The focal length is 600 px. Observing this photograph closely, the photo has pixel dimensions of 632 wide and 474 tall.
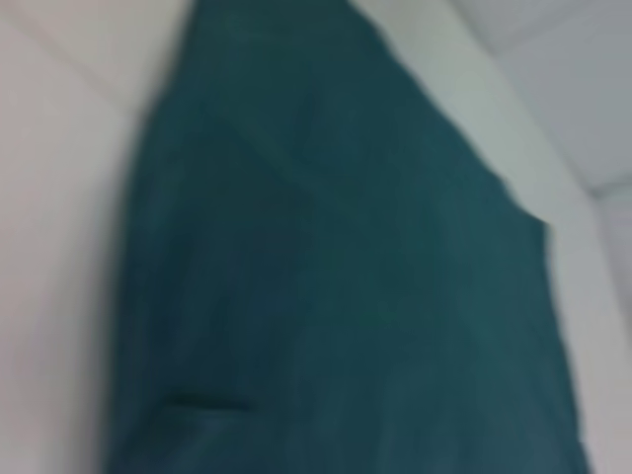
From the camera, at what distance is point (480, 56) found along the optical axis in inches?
33.53

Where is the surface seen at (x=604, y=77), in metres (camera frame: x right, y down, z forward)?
(0.429, -0.238, 0.884)

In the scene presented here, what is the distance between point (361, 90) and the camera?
493 mm

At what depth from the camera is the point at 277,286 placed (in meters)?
0.311

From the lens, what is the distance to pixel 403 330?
1.297ft

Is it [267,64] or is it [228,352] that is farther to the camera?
[267,64]

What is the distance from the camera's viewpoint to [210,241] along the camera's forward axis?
285mm

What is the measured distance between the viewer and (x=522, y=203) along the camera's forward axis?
0.737m

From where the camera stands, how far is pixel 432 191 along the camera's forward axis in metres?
0.524

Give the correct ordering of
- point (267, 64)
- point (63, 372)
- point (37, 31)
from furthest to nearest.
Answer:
point (267, 64) → point (37, 31) → point (63, 372)

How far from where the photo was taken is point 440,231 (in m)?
0.507

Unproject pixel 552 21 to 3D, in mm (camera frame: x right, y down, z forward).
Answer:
(329, -298, 823)

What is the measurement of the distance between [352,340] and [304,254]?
0.057 m

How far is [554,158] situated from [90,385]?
923mm

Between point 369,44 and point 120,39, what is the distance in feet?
0.984

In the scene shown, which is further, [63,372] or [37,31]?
[37,31]

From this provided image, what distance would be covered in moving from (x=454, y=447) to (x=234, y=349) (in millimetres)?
191

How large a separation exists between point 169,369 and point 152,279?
3.7cm

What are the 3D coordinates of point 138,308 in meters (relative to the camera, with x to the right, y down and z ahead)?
(-0.067, 0.026, 0.236)

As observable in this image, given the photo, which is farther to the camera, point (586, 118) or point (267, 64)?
point (586, 118)

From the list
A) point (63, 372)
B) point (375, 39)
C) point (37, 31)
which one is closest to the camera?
point (63, 372)

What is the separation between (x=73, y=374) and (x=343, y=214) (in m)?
0.220

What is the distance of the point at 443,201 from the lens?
0.535 meters
